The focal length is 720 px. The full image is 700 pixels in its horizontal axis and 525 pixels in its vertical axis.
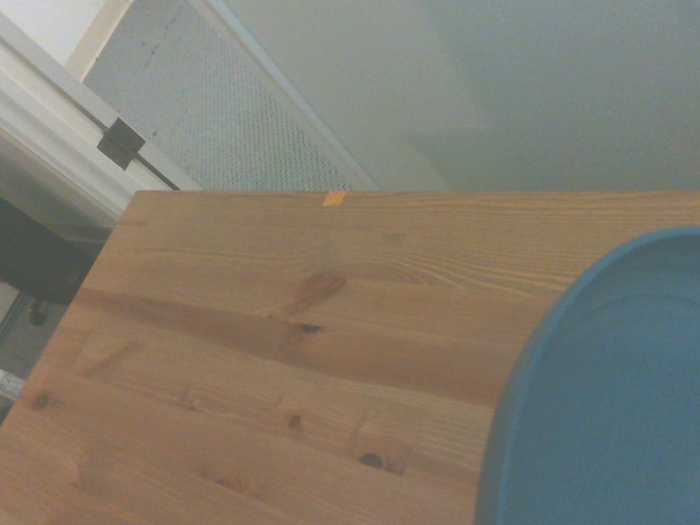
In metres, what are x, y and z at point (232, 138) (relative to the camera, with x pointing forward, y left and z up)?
(2.324, 0.375, 0.400)

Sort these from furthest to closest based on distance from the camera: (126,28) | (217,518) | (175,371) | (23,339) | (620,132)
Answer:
(126,28)
(23,339)
(620,132)
(175,371)
(217,518)

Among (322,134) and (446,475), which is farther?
(322,134)

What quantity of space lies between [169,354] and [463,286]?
29.5 centimetres

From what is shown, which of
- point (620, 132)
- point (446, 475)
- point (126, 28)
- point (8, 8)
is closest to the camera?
point (446, 475)

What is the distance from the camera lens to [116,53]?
3.196m

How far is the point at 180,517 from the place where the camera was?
562 millimetres

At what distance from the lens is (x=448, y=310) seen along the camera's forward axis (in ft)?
1.723

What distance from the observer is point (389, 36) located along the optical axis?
922mm

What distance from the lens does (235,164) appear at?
2.238 meters

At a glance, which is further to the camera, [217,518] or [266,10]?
[266,10]

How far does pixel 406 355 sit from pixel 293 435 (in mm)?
105

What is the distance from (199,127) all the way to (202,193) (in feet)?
5.807

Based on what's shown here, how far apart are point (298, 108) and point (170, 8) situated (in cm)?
229.9

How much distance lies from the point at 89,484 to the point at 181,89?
2.255 metres

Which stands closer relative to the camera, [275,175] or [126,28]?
[275,175]

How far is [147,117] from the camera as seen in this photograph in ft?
8.891

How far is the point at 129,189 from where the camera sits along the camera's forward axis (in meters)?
2.055

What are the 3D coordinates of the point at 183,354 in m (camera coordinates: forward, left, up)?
(0.660, 0.151, -0.084)

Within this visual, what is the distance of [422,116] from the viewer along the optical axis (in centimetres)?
105.1

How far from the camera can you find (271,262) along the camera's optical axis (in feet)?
2.169

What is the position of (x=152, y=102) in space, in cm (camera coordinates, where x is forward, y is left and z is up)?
(275.8, 74.8, 60.9)

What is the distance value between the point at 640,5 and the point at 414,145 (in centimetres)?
44.5
